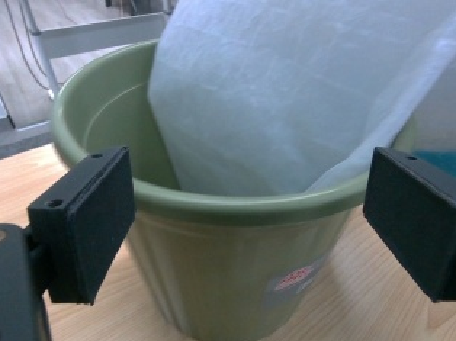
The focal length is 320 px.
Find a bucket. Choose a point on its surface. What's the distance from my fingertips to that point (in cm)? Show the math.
Where the fingertips would meet: pixel (246, 160), depth ≈ 10.8 cm
Bucket: pixel (228, 253), depth ≈ 15.9 cm
Forward = object depth - fingertip depth = 15.9 - 10.8 = 5.1 cm
Right of the fingertips ≈ -0.6 cm
Down from the fingertips ≈ 4.5 cm
Distance = √(forward² + right² + down²) = √(5.1² + (-0.6)² + 4.5²) = 6.8 cm
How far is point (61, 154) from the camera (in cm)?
15.2
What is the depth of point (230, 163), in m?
0.226
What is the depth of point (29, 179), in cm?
41.8
